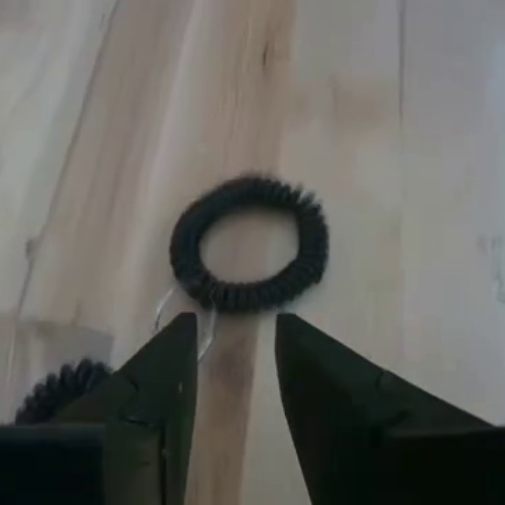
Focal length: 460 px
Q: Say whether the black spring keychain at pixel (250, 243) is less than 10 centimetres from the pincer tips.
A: yes
